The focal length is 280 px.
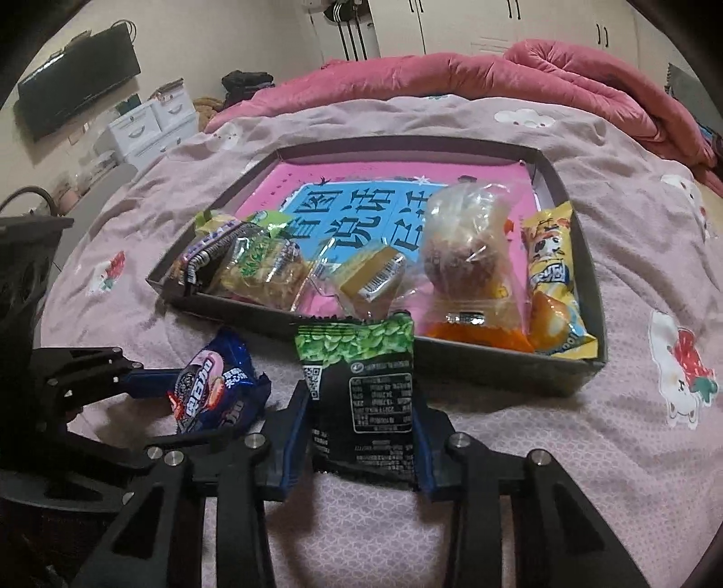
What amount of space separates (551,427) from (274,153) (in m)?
0.368

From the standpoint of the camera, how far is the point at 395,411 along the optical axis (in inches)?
3.66

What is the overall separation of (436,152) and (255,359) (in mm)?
251

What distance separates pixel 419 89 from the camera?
0.471 meters

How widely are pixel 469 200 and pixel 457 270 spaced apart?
3.3 centimetres

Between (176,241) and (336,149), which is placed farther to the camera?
(336,149)

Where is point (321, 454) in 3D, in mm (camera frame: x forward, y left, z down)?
(106, 16, 58)

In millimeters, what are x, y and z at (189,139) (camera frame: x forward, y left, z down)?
(442, 380, -397)

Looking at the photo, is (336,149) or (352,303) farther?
(336,149)

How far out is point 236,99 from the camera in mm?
1365

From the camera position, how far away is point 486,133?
0.246 metres

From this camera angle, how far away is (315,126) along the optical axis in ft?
1.089

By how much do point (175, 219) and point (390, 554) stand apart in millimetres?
397

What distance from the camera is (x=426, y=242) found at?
111mm

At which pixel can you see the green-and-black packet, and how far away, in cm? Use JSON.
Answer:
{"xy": [362, 393], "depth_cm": 9.6}

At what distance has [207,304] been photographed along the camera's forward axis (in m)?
0.152

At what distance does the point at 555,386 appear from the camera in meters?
0.096

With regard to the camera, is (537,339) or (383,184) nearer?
(537,339)
